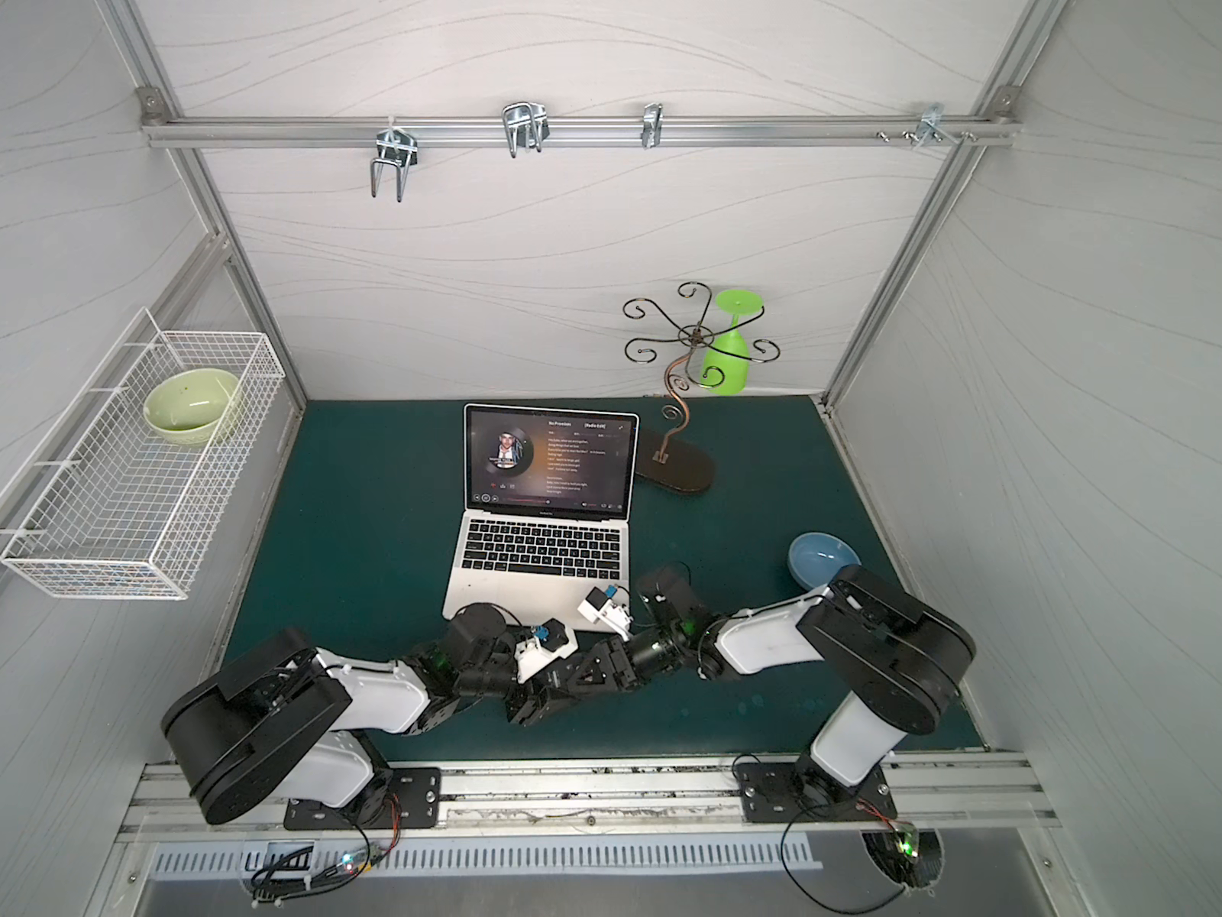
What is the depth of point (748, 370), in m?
0.994
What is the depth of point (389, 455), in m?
1.178
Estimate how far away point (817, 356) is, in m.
1.195
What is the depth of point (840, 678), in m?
0.505
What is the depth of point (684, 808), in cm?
74.8
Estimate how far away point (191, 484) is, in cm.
61.0
